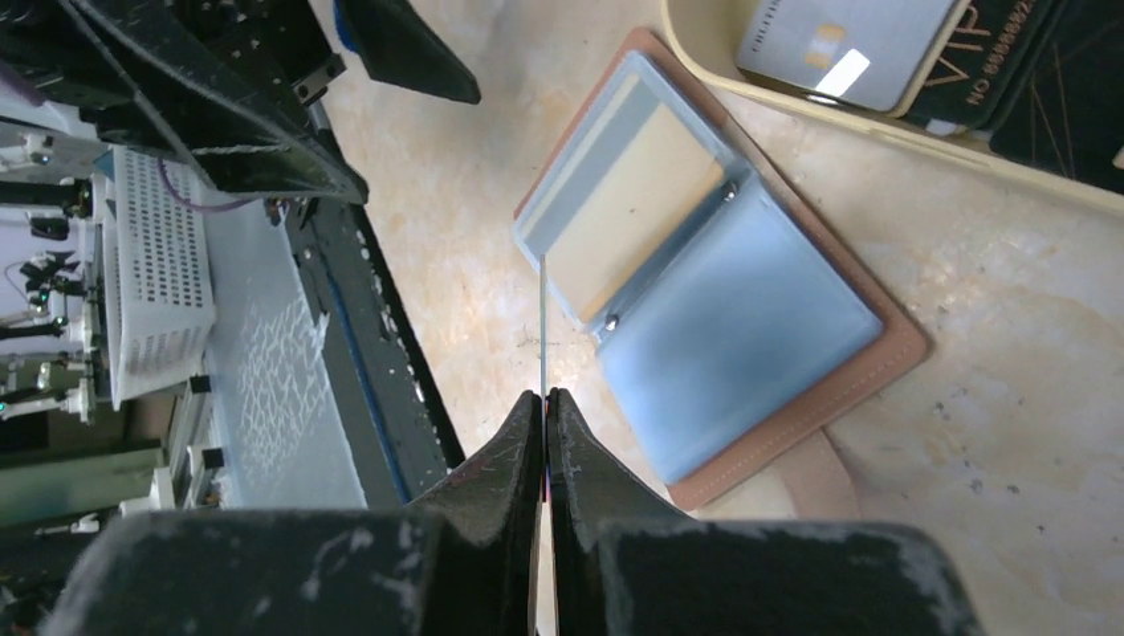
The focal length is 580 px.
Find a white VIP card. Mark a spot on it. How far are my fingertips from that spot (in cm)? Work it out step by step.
Where the fingertips would meet: at (547, 401), depth ≈ 14.9 cm
White VIP card: at (844, 49), depth ≈ 15.5 cm
Forward = object depth - fingertip depth = 15.5 - 14.9 = 0.6 cm
Right of the fingertips ≈ 8.1 cm
Down from the fingertips ≈ -9.5 cm
Total distance = sqrt(forward^2 + right^2 + down^2) = sqrt(0.6^2 + 8.1^2 + (-9.5)^2) = 12.5 cm
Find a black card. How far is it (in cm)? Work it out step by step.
Pixel: (989, 45)
Edge pixels: (949, 41), (1011, 77)
Apparent size = sqrt((1011 - 949)^2 + (77 - 41)^2) = 72 px
Actual size ≈ 1.6 cm
Depth = focal length * actual size / apparent size = 580 * 1.6 / 72 = 12.9 cm
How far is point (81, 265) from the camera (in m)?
3.16
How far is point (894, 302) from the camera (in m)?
0.16
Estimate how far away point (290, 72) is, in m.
0.28
